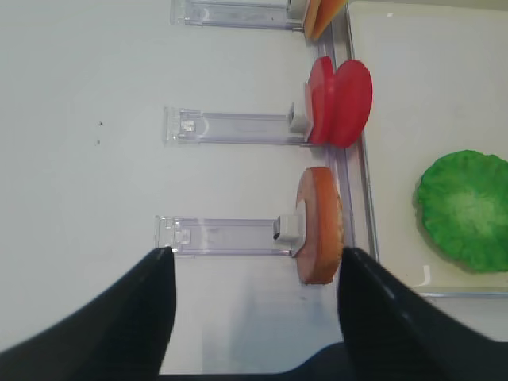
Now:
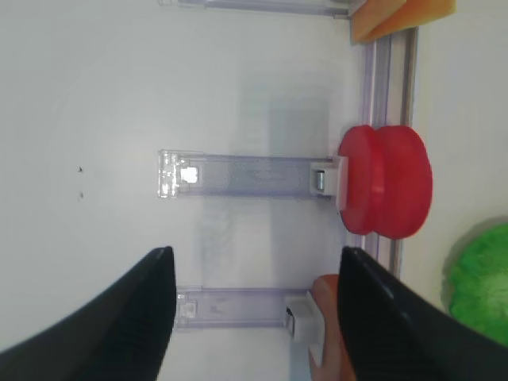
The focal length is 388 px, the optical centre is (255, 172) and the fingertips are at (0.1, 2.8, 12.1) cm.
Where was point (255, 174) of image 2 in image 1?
[240, 127]
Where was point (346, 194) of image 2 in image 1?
[312, 113]
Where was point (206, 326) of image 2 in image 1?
[200, 254]
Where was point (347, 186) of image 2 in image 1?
[311, 105]
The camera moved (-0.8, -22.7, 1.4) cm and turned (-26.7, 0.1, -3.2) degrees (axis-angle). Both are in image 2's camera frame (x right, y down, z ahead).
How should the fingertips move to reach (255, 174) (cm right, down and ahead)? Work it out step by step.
Same point in image 1: (240, 127)
Lens distortion: small
Without the rotation = (240, 127) rotated by (26.7, -0.1, 3.2) degrees = (245, -84)
Shift in y = -84 - 174 = -258 px
Pixels from centre = -84 - 172 = -256 px
Depth = (focal length * move down - pixels from centre * move ahead) / shift = (388 * (-22.7) - (-256) * 1.4) / (-258) = (-8807.6 - (-358.4)) / (-258) = -8449.2 / (-258) = 32.7 cm
Right of the camera = (x - centre x) * depth / focal length = (255 - 255) * 32.7 / 388 = 0.0 cm
Down from the camera = (y - centre y) * depth / focal length = (174 - 172) * 32.7 / 388 = 0.2 cm
Offset = (right, down, depth) - fingertips = (0.0, 0.2, 32.7) - (0.1, 2.8, 12.1) = (-0.1, -2.6, 20.6) cm
Would the fingertips close on that exact spot? no
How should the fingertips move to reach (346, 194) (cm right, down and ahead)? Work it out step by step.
Same point in image 1: (312, 113)
Lens distortion: small
Without the rotation = (312, 113) rotated by (26.7, -0.1, 3.2) degrees = (333, -99)
Shift in y = -99 - 194 = -293 px
Pixels from centre = -99 - 172 = -271 px
Depth = (focal length * move down - pixels from centre * move ahead) / shift = (388 * (-22.7) - (-271) * 1.4) / (-293) = (-8807.6 - (-379.4)) / (-293) = -8428.2 / (-293) = 28.8 cm
Right of the camera = (x - centre x) * depth / focal length = (346 - 255) * 28.8 / 388 = 6.8 cm
Down from the camera = (y - centre y) * depth / focal length = (194 - 172) * 28.8 / 388 = 1.6 cm
Offset = (right, down, depth) - fingertips = (6.8, 1.6, 28.8) - (0.1, 2.8, 12.1) = (6.7, -1.2, 16.7) cm
Would the fingertips close on that exact spot? no
